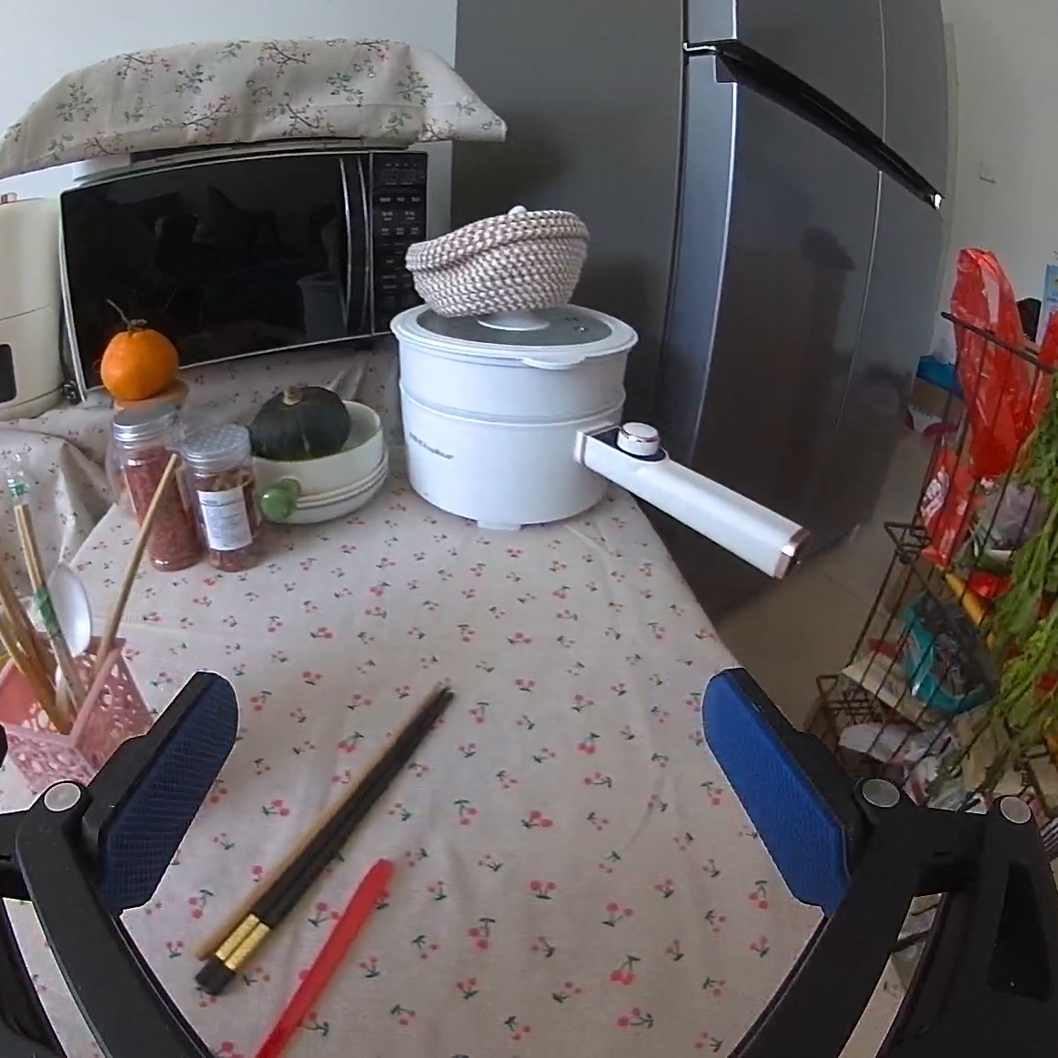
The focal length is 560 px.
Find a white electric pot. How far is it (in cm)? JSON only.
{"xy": [516, 436], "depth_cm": 47.3}
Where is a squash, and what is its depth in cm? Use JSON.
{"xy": [304, 423], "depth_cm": 51.1}
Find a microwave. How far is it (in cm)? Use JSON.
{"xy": [238, 251], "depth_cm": 55.2}
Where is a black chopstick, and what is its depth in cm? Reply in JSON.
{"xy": [213, 965], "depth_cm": 18.7}
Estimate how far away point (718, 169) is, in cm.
45.1
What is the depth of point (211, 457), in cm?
41.2
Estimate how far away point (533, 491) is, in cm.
50.7
